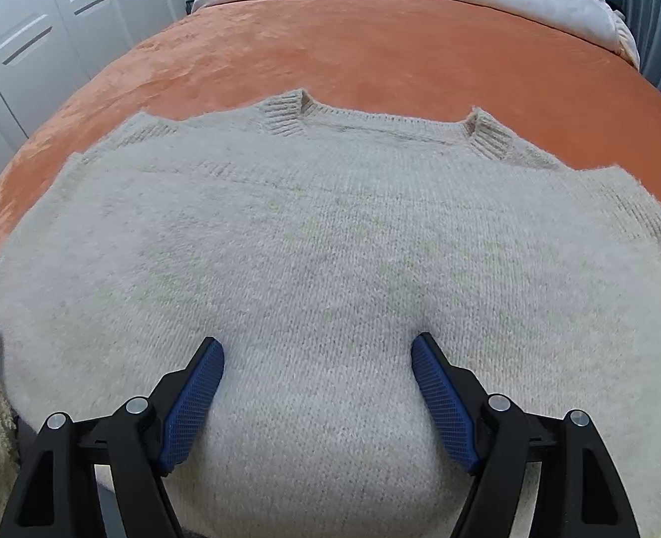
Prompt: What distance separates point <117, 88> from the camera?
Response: Roughly 33.1 centimeters.

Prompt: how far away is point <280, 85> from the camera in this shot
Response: It's about 25.7 centimeters away.

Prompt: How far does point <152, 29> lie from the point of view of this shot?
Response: Around 101.6 centimeters.

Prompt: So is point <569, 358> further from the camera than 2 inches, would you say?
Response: Yes.

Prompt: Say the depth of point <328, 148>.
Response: Point <328, 148> sits about 16.9 centimeters away.

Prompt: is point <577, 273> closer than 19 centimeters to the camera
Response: Yes.

